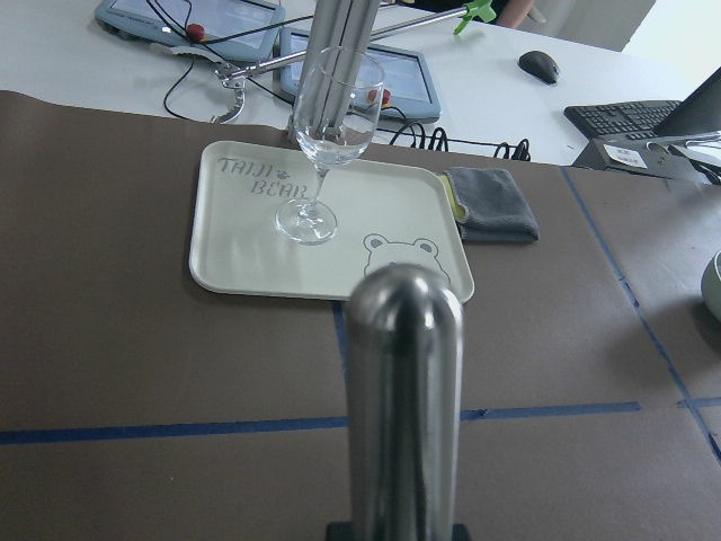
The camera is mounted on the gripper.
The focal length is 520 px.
Tell me the distance from the camera to the spot at (46, 424). (in cm)
Answer:
Approximately 38.6 centimetres.
Straight-line distance, the spot at (507, 154) to the spot at (561, 482) in cm?
Answer:
Approximately 57.8 centimetres.
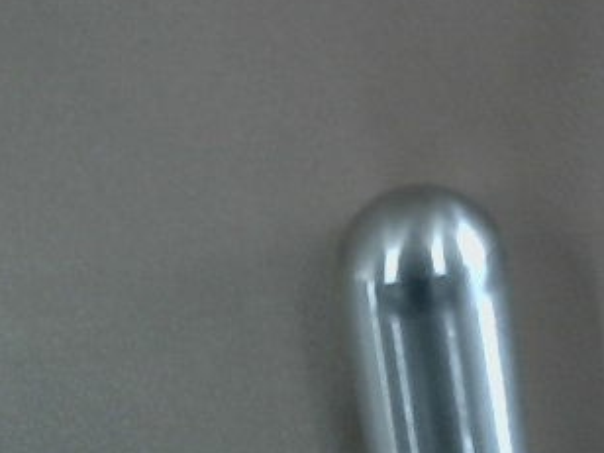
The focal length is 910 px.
Tell me the distance from the camera to the spot at (236, 242). (in cm)
Answer:
Approximately 14.8 centimetres.
Straight-line distance, the spot at (236, 242) to the spot at (206, 450) in cm?
Answer:
Approximately 4.1 centimetres.
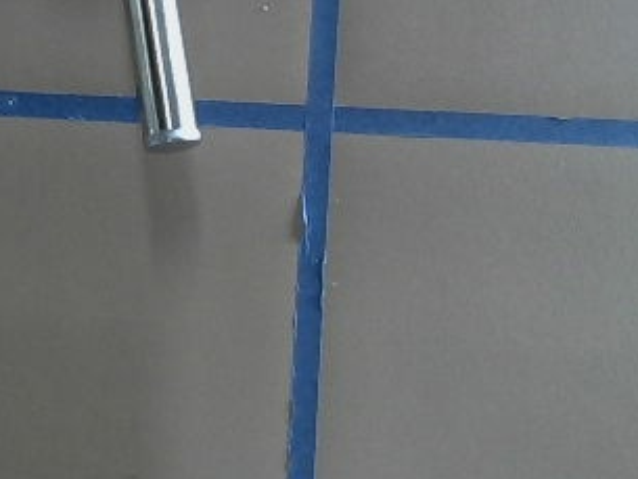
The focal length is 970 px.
Tell me the distance from the camera to the spot at (498, 166). (in cm)
Answer:
Approximately 37.2 centimetres.
Straight-line distance, the spot at (264, 118) to the spot at (381, 93) in cm?
Answer:
Approximately 4.5 centimetres.
